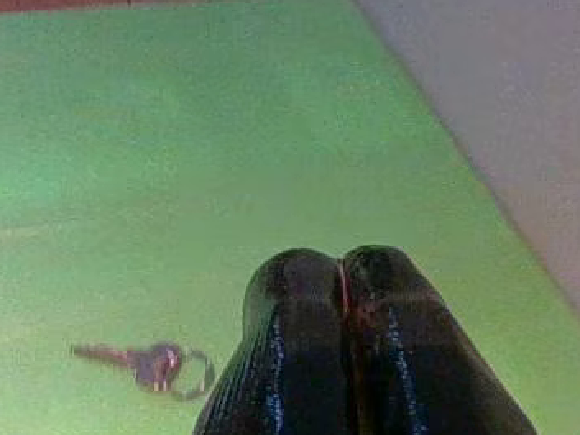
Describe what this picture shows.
A dark two-fingered gripper points over a green surface, with a key on a ring lying to its left and a greyish area at the upper right.

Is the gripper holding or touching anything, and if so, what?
The gripper's fingers are closed together and don't appear to be holding anything.

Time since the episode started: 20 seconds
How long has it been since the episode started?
It has been 20 seconds since the episode started.

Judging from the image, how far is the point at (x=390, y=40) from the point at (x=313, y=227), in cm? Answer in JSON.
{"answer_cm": 20.6}

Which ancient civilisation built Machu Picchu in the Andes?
The Inca civilisation built Machu Picchu.

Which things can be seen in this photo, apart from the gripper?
There is a key with a ring attached, lying on a green surface.

